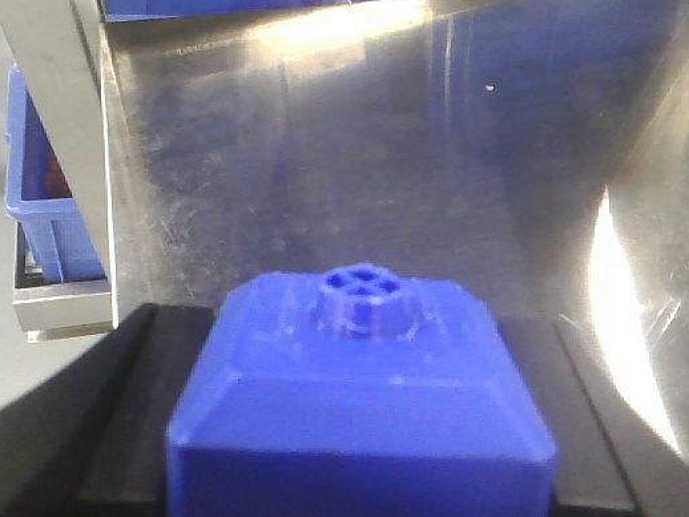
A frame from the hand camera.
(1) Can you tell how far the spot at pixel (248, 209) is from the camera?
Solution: Maybe 37.2 cm.
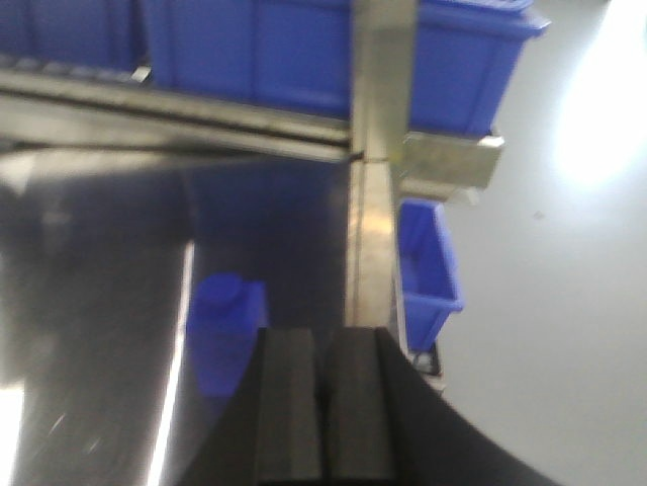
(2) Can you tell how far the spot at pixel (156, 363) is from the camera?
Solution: Maybe 36.5 cm.
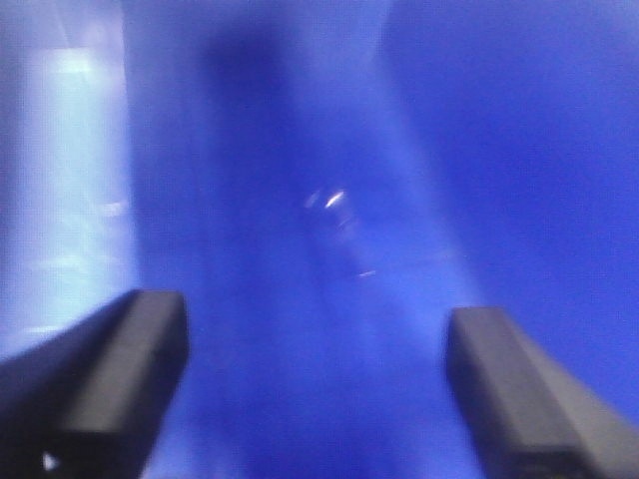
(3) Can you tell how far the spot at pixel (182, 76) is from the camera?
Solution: Maybe 35.6 cm.
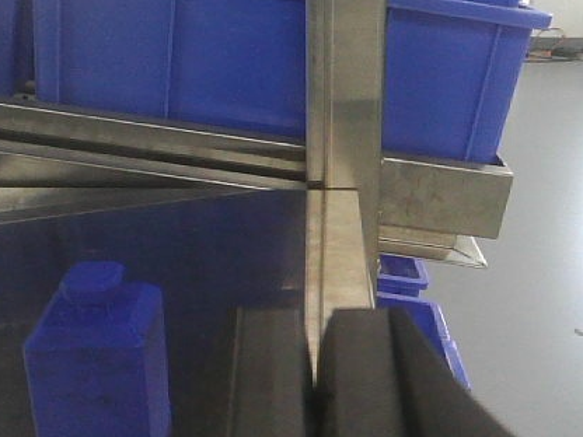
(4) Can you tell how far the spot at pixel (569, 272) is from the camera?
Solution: Maybe 182.0 cm.
